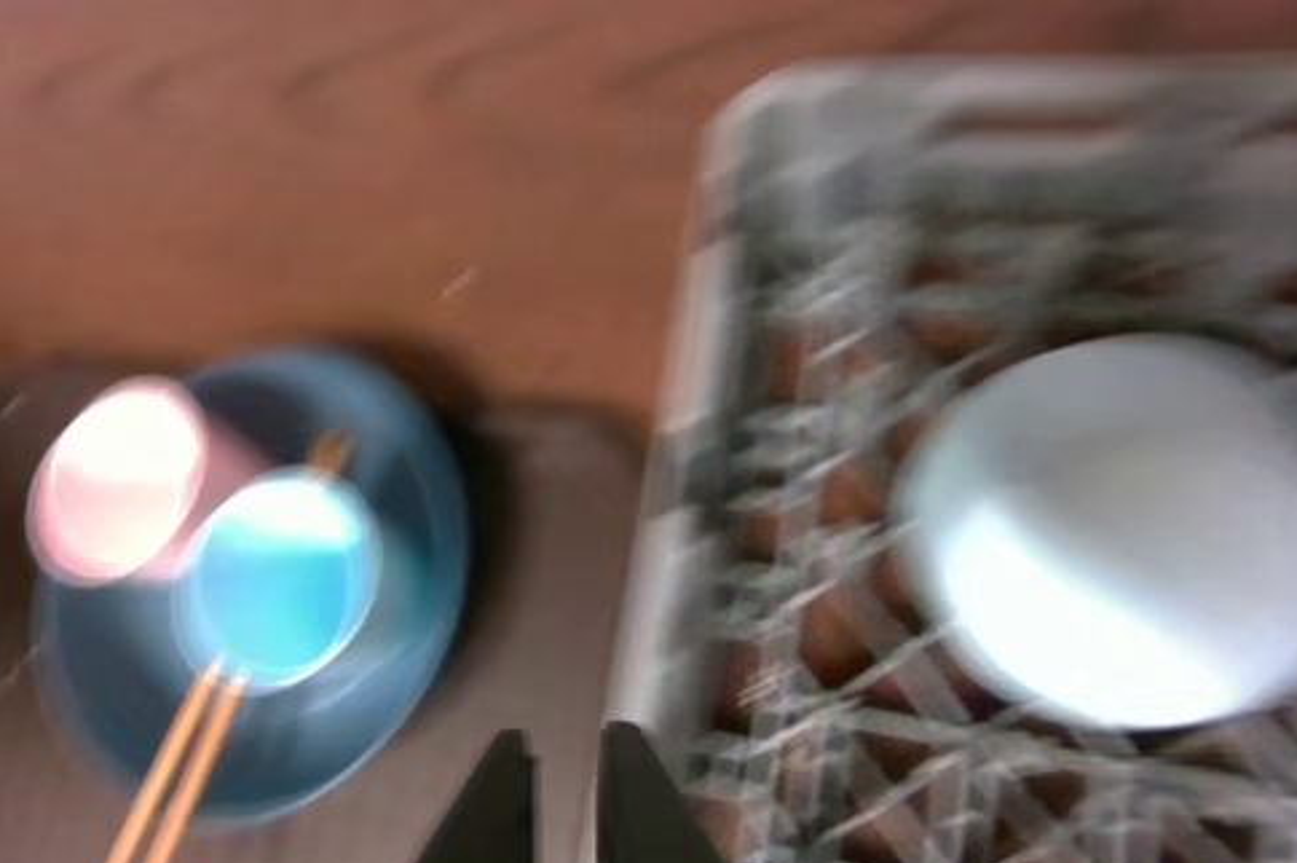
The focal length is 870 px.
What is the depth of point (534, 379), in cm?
41.1
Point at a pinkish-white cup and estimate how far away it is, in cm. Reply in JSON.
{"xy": [146, 465], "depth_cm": 35.1}
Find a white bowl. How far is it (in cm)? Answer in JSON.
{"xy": [1140, 566], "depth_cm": 23.3}
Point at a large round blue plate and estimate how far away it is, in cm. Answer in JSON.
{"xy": [290, 397], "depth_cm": 41.6}
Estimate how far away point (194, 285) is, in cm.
48.3
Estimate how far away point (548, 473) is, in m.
0.395
